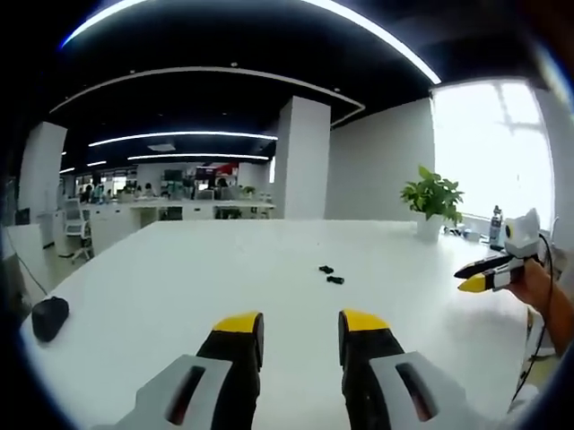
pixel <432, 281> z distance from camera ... 0.312m
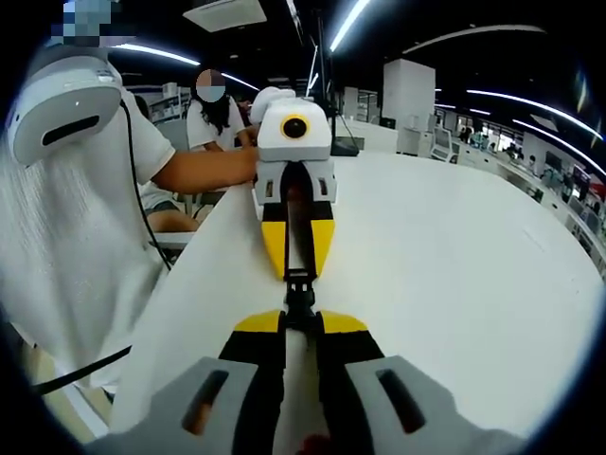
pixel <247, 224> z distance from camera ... 0.232m
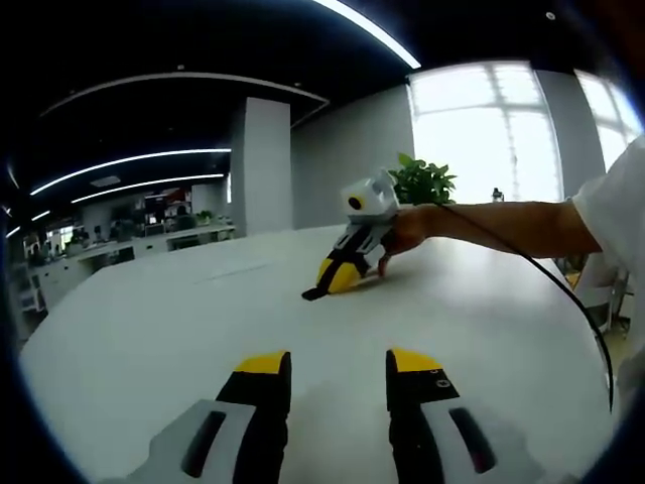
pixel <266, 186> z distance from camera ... 2.622m
